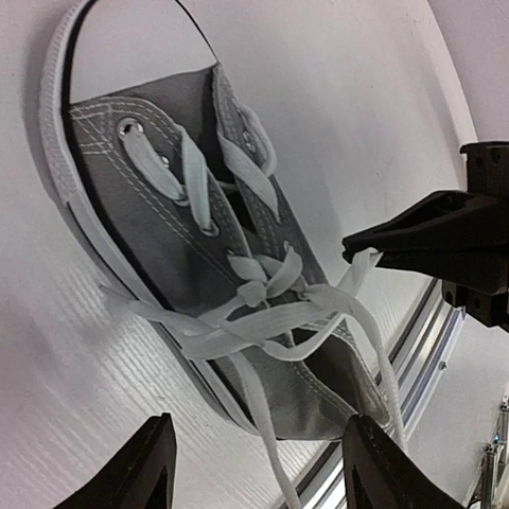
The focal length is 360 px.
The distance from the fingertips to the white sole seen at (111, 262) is 90 mm.
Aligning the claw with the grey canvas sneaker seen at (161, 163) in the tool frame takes 38 mm to the left and 61 mm up.
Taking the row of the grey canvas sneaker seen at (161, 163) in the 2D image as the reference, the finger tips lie below it.
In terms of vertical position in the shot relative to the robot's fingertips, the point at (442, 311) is further up.
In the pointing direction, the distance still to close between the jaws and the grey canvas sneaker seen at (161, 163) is 63 mm.
